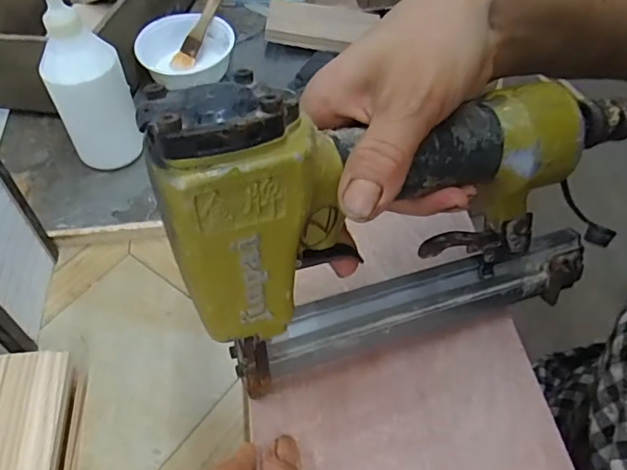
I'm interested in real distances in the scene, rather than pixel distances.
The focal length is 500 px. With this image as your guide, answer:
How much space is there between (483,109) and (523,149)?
0.03m

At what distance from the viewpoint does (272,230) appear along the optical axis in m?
0.19

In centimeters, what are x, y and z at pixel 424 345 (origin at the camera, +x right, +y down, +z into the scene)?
(6.6, 6.7, 30.9)

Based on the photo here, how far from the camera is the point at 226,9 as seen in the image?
2.390ft

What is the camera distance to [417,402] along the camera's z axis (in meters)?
0.29

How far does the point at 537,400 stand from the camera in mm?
290

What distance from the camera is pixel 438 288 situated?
0.28 metres

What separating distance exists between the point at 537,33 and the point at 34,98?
51.6 cm

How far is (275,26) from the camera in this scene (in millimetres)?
625

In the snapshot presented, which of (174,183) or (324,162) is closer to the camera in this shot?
(174,183)

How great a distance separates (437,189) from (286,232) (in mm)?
80

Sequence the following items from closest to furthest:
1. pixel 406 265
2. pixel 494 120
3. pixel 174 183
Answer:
pixel 174 183 < pixel 494 120 < pixel 406 265

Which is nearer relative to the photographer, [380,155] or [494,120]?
[380,155]

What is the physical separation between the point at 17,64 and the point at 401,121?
0.49 meters

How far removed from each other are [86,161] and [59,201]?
52 mm

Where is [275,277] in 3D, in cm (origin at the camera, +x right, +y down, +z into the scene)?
(-1.6, 1.8, 20.8)

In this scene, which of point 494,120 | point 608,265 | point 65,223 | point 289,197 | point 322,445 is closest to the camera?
point 289,197

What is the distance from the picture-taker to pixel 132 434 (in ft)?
1.17

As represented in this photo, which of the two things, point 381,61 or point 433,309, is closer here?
point 381,61

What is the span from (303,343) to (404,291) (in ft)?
0.20

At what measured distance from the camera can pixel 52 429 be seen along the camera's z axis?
0.30 metres

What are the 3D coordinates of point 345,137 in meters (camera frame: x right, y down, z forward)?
(0.013, -0.041, 0.215)

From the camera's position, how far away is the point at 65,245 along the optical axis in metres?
0.46
